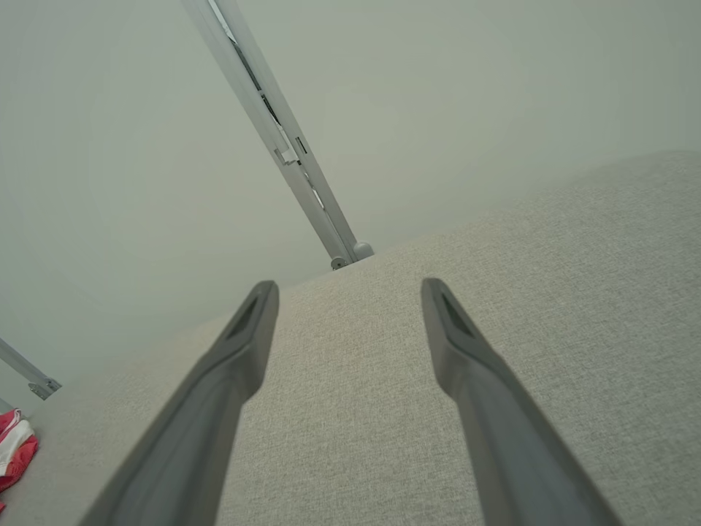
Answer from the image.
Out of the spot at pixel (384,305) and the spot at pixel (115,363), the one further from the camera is the spot at pixel (115,363).
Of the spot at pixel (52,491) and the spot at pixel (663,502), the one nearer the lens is the spot at pixel (663,502).
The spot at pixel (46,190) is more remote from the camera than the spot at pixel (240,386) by 0.659 m.
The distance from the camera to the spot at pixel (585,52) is 0.609 m.
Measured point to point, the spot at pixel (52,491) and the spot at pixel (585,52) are 0.974 m apart.
